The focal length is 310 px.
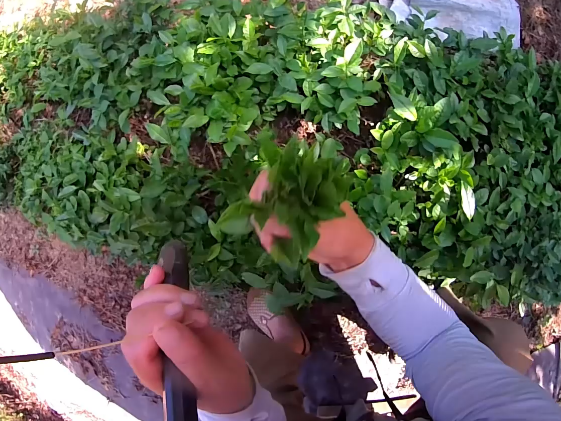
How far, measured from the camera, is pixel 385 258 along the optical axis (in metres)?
0.299

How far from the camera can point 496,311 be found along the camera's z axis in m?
0.774

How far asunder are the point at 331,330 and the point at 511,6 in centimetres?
110.2

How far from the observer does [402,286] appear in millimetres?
309

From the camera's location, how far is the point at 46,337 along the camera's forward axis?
0.778 metres

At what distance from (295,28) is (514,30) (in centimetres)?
73.1

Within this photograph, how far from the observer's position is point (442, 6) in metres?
0.625

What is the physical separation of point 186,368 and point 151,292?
0.058 m

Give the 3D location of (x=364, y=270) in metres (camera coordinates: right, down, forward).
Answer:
(0.084, 0.061, 0.297)

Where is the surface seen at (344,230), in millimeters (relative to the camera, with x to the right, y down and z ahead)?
(57, 19, 269)

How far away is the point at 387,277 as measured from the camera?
0.977ft

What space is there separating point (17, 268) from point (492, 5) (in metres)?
1.858

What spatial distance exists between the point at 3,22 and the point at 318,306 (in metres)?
1.786

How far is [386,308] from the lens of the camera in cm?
31.9

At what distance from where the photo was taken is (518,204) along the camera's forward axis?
0.517m

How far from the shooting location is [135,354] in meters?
0.156

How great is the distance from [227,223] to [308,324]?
0.623m

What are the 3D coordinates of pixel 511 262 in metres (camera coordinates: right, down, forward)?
(0.545, 0.137, 0.568)
